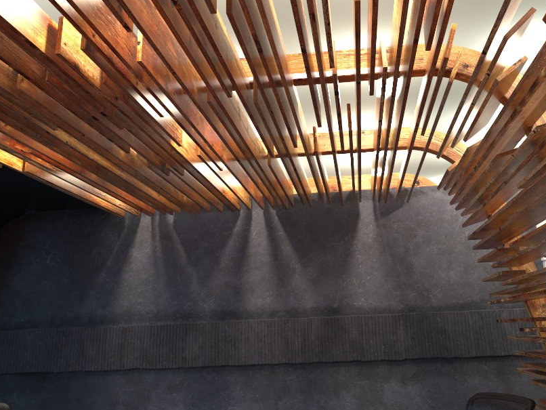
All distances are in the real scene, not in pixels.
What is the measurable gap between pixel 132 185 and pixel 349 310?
106 inches

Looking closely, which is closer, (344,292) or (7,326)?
(344,292)

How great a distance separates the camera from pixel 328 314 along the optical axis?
21.6ft

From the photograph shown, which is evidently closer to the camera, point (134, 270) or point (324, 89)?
point (324, 89)

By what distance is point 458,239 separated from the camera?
21.5ft

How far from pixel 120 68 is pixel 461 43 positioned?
252 cm

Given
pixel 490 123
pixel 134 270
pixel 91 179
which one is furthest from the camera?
pixel 134 270

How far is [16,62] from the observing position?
2.97 meters

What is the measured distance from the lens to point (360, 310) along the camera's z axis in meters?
6.55

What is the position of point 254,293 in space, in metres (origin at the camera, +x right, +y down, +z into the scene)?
(-0.20, 0.95, 6.75)

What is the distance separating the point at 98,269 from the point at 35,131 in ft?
11.0

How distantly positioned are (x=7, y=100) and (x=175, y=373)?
4079 mm

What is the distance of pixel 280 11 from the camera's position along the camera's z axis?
3713 millimetres

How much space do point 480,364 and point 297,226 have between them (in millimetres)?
2364

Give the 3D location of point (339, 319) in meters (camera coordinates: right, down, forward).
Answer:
(0.71, 1.20, 6.54)

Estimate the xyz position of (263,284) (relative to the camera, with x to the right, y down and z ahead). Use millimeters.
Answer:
(-104, 863, 6753)

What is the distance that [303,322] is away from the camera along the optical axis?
6591mm

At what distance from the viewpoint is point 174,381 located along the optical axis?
6696 mm

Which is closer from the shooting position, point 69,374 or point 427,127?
point 427,127

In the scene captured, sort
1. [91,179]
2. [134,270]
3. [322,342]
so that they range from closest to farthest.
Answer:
[91,179] → [322,342] → [134,270]

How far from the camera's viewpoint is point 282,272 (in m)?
6.75

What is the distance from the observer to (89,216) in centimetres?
720

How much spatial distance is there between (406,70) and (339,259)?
12.3ft
